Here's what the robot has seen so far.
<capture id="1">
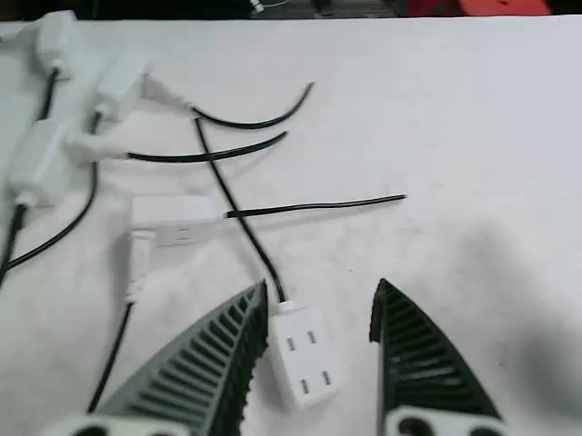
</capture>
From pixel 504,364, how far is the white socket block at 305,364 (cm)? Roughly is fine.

12 cm.

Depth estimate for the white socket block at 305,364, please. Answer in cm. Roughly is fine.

21 cm.

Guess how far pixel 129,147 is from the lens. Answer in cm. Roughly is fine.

26 cm.

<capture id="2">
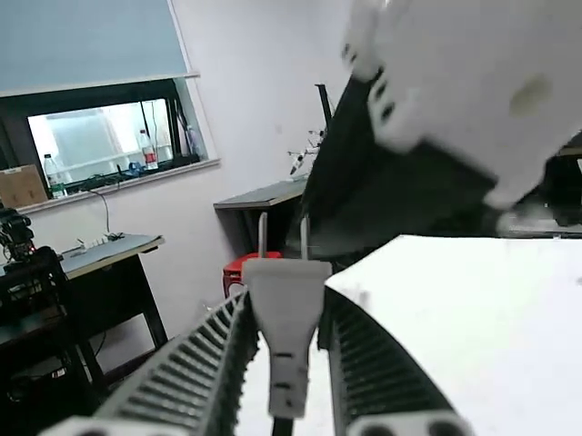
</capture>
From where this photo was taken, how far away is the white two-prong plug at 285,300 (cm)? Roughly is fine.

12 cm.

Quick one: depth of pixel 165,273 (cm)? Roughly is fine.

227 cm.

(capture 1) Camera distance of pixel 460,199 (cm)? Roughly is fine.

28 cm.

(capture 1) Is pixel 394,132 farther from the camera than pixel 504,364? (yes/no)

Yes.

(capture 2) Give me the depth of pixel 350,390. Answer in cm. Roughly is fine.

9 cm.

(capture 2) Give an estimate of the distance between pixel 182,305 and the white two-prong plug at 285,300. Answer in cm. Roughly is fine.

234 cm.

